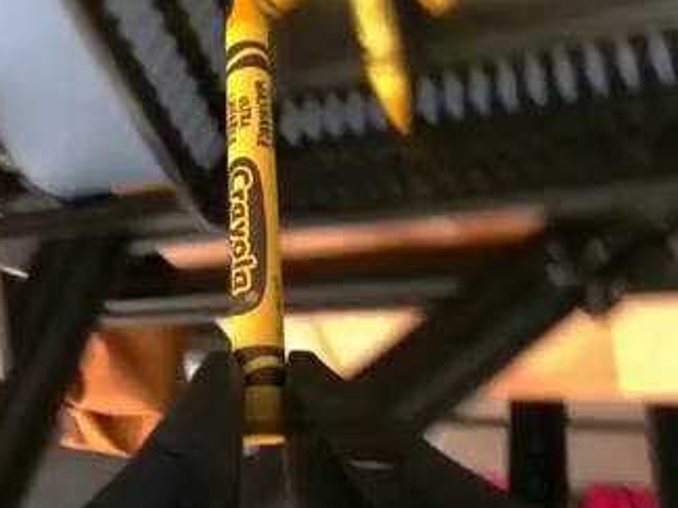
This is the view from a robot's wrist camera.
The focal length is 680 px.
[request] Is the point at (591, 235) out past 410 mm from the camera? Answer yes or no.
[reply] No
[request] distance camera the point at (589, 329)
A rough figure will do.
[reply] 306 mm
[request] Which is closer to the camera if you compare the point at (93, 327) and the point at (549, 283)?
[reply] The point at (549, 283)
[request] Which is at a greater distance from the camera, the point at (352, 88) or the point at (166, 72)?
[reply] The point at (352, 88)
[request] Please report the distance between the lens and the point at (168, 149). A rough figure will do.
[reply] 182 mm
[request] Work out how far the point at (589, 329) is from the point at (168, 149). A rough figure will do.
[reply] 202 mm
